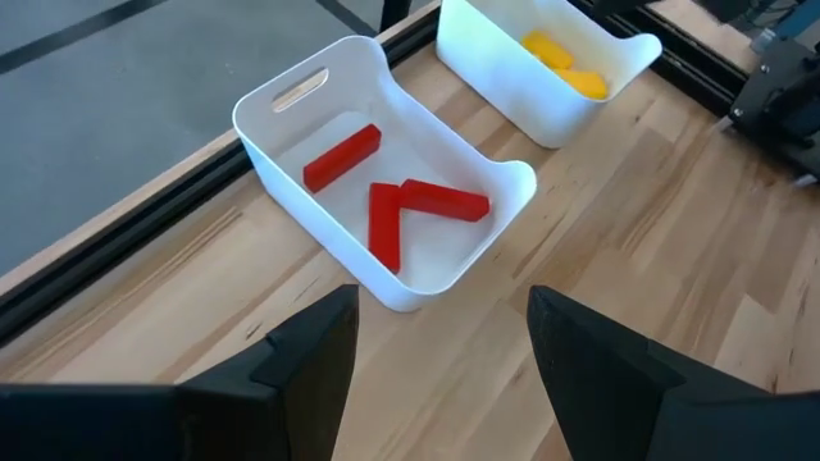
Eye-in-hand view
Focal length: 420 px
1. which way from the white bin seen at (288, 133) is the gripper in the image, left or right?
a: left
b: right
b
2. To get to the white bin seen at (288, 133) in this view, which way must the red bar block seen at (433, 199) slide, left or right?
a: right
b: left
b
3. Would the fingertips overshoot the red bar block seen at (433, 199) if the gripper advanced 20 cm?
a: Yes
b: No
b
